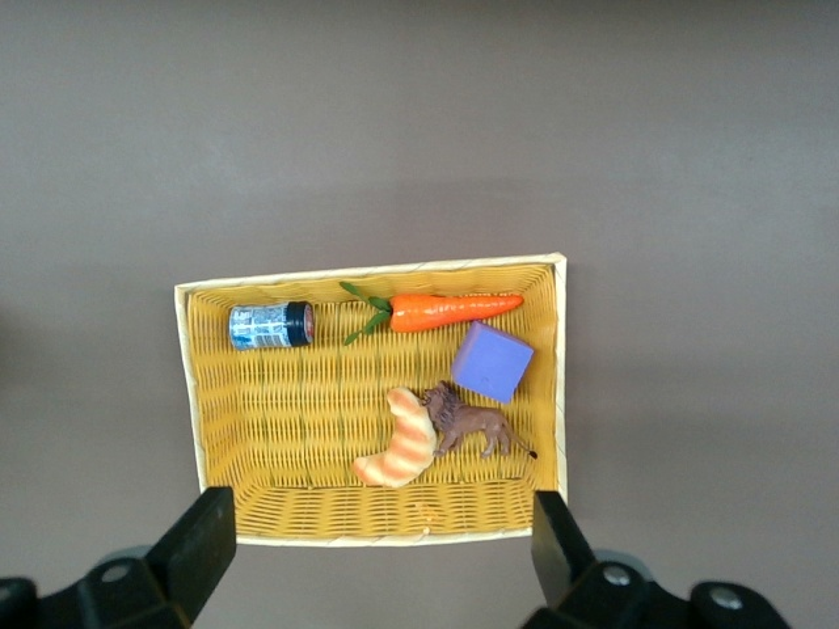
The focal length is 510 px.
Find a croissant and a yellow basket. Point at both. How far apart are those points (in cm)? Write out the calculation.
Croissant: pixel (391, 468), depth ≈ 55.3 cm
Yellow basket: pixel (283, 418), depth ≈ 58.1 cm
Offset across the image ≈ 13.4 cm
Depth offset = 58.1 - 55.3 = 2.8 cm
Straight-line distance = √(offset across the image² + depth offset²) = √(13.4² + 2.8²) = 13.7 cm
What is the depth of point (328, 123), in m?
0.542
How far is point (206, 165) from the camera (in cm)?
55.2
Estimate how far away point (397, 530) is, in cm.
53.8
